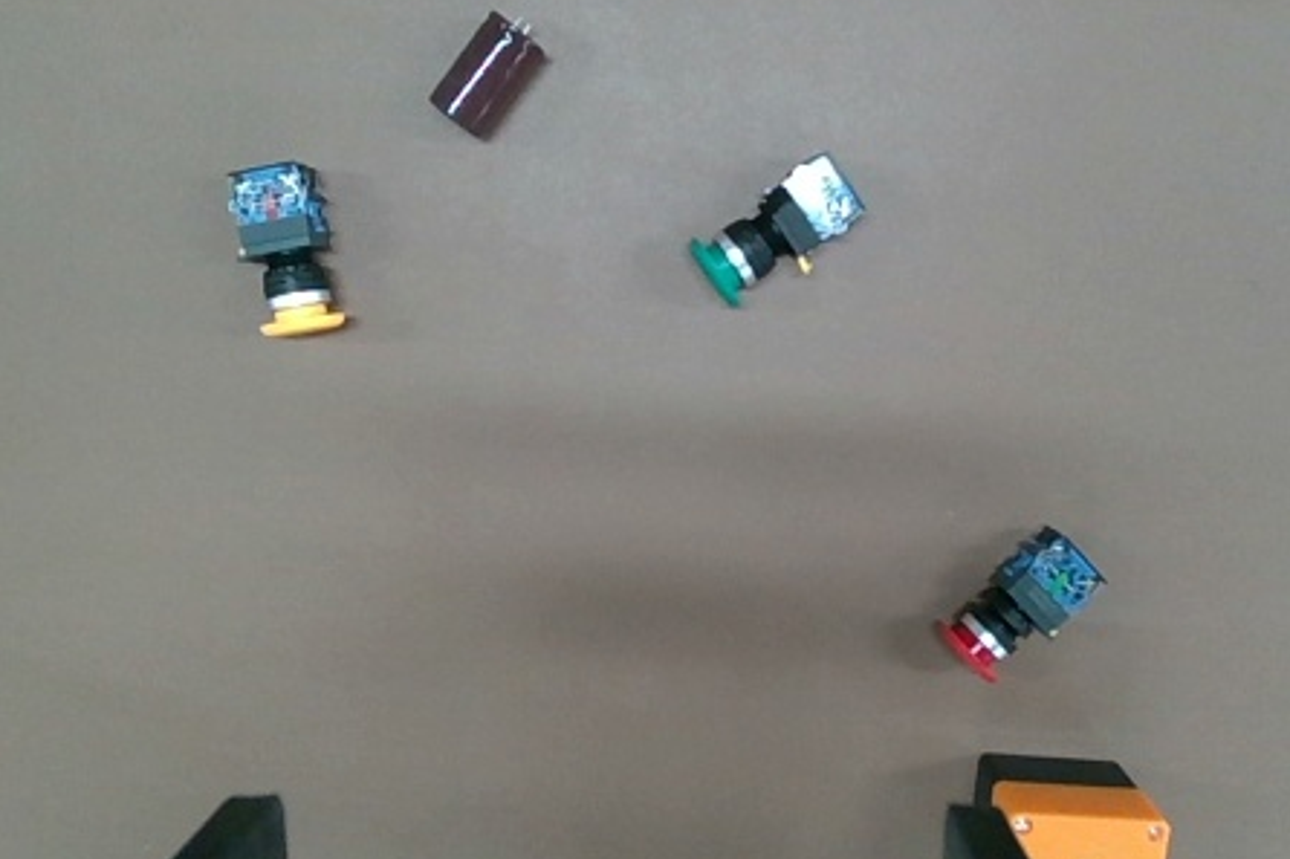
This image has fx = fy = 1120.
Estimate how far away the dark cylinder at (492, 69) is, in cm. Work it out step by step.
Physical span ≈ 5.2 cm
Opposite edges: (455, 119), (525, 27)
Span in pixels = √((525 − 455)² + (119 − 27)²) = 116 px
Distance = focal length × physical span / span in pixels = 1120 × 5.2 / 116 = 50.2 cm
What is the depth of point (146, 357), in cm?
55.6
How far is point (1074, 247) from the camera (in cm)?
54.5
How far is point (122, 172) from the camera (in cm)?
54.1
